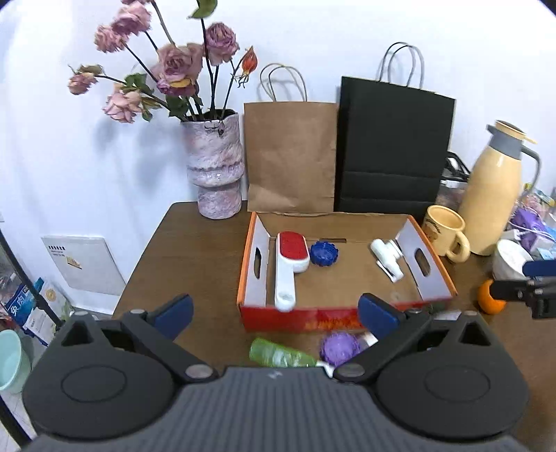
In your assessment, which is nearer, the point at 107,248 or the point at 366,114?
the point at 366,114

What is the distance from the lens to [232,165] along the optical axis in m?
0.546

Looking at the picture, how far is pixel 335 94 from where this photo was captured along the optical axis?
535 millimetres

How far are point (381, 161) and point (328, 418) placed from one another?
1.839 ft

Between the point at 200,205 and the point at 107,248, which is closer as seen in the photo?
the point at 200,205

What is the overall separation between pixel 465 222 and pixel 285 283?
1.557ft

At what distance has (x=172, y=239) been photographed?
21.91 inches

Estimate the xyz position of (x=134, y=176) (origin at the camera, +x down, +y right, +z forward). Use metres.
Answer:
(-0.164, -0.418, 0.671)

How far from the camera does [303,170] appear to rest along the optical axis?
577mm

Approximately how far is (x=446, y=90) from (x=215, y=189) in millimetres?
646

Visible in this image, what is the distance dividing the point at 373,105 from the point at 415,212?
0.290m

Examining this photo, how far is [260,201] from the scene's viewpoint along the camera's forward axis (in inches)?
24.83

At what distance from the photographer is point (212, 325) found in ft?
1.247

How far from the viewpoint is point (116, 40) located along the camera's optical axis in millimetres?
305

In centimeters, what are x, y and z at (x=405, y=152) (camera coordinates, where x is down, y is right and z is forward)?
(-17.5, 28.5, 50.3)

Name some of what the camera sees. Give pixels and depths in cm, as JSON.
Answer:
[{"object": "orange", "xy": [490, 299], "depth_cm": 34.3}, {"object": "open cardboard box", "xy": [436, 274], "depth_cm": 38.4}, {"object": "green bottle", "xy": [278, 354], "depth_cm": 31.1}, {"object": "purple spiky ball", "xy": [340, 347], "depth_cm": 32.4}, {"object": "red-and-white lint brush", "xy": [289, 264], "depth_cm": 40.9}, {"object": "brown paper bag", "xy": [289, 156], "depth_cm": 56.8}]

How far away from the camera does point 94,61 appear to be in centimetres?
45.1

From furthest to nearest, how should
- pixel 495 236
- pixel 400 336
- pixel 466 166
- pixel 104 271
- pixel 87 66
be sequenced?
1. pixel 104 271
2. pixel 466 166
3. pixel 495 236
4. pixel 87 66
5. pixel 400 336
